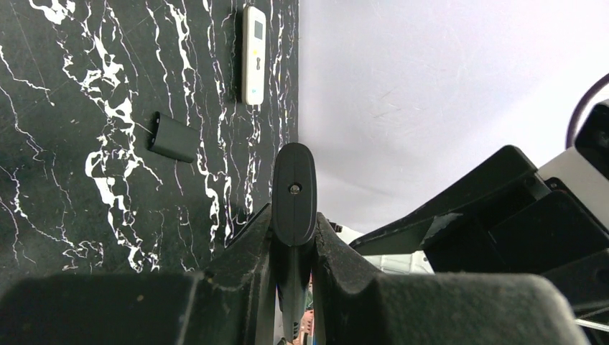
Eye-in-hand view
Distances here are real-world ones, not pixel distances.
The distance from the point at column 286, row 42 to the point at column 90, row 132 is 45.8cm.
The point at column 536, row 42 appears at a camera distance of 59.2cm.
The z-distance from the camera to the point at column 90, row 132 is 24.1cm.
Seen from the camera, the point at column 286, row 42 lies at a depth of 61.2cm.
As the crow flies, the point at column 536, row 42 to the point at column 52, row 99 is 76.4cm.
